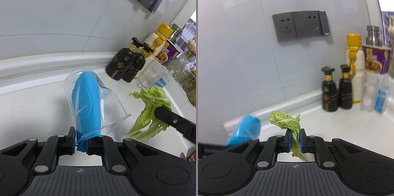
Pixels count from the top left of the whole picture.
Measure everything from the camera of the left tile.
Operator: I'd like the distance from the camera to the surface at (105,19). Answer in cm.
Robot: Roughly 26.4 centimetres from the viewpoint.
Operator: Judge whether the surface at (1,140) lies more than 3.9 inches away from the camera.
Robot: Yes
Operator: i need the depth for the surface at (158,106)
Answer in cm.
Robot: I'd estimate 18.0 centimetres.
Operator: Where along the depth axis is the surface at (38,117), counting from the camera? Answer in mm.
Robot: Close to 224 millimetres.
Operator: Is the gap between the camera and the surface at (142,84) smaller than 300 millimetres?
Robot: No
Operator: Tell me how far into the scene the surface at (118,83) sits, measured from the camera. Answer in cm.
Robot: I'd estimate 43.4 centimetres.
